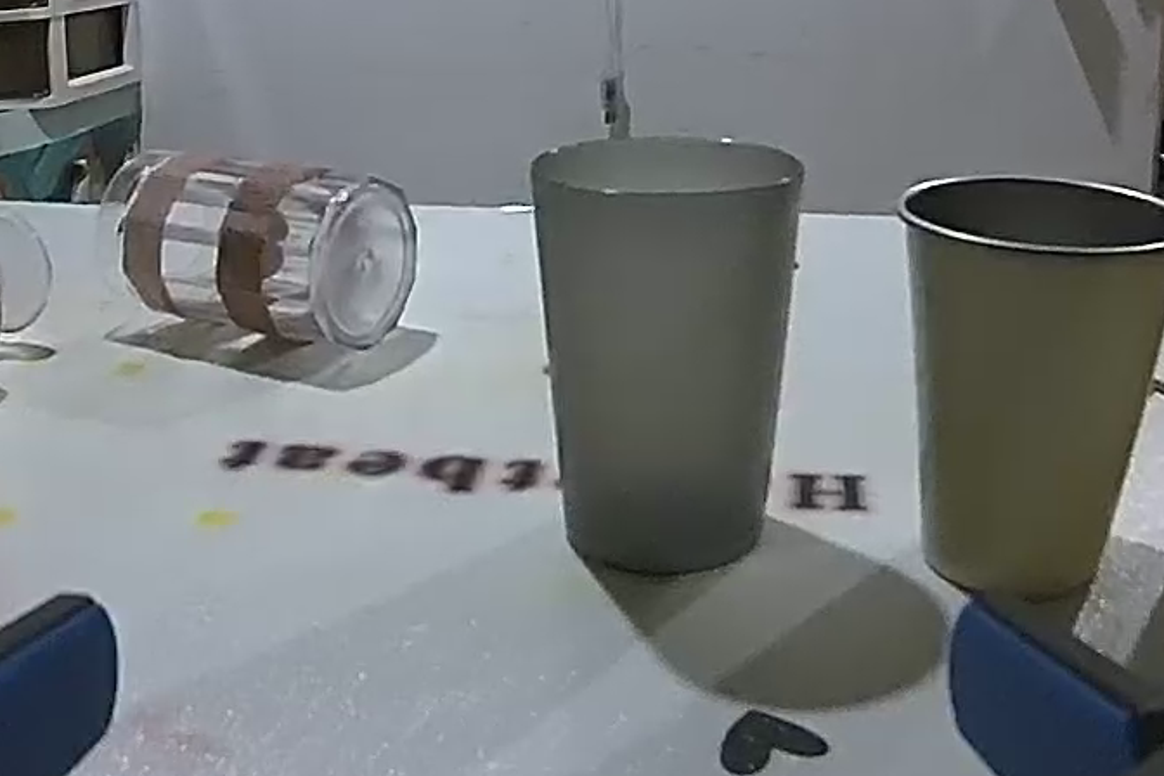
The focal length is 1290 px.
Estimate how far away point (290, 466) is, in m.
0.442
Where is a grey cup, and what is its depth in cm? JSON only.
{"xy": [666, 349], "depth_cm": 34.4}
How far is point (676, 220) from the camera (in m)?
0.328
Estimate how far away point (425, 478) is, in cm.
43.1
